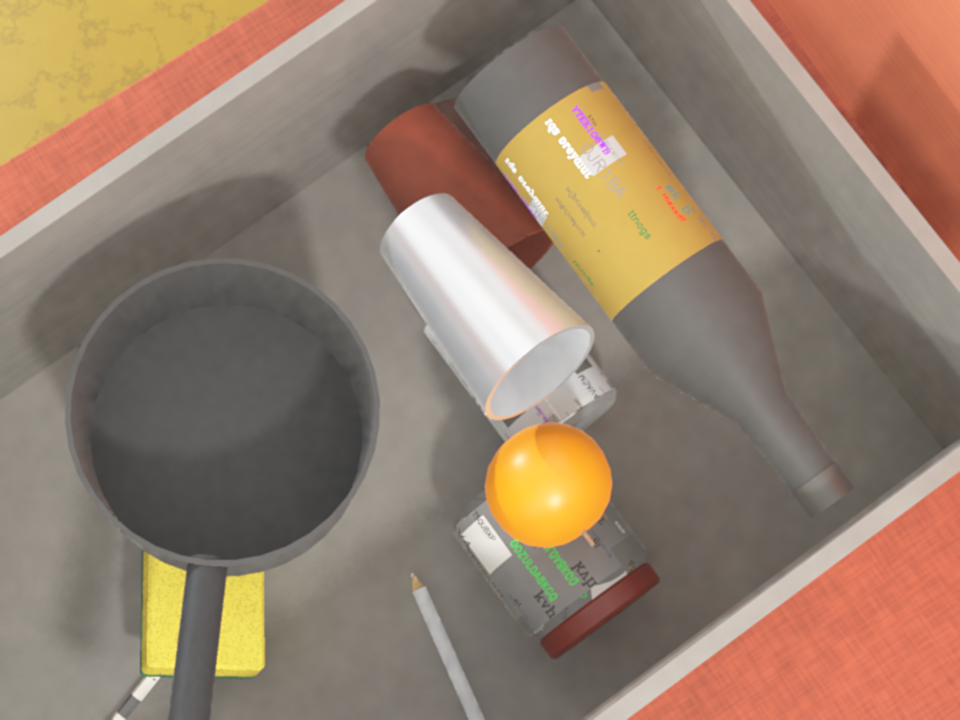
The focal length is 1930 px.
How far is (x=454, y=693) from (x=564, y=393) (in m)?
0.202

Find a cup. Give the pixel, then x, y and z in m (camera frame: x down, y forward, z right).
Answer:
[485,307], at (-0.028, 1.026, 0.003)

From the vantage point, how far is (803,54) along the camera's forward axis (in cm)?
127.6

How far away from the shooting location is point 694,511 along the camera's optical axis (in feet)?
3.987

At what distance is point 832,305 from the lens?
48.65 inches

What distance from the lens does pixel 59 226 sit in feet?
3.421

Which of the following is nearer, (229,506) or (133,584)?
(229,506)

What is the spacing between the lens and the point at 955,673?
1197 millimetres

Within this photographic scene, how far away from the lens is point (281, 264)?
1249mm

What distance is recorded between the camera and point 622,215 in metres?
1.034

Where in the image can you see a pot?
(221, 432)

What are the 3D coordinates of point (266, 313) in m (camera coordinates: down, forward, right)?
(-0.028, 1.151, -0.128)

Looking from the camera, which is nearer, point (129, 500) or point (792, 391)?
point (129, 500)

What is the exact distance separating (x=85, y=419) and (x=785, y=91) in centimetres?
43.5

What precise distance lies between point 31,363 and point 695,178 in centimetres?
44.2

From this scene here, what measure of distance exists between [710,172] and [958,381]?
0.235 m

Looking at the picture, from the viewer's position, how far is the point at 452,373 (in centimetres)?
123.4

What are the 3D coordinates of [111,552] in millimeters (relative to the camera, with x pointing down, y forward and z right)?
(121, 1214, -232)

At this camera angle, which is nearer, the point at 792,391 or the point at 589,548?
the point at 589,548
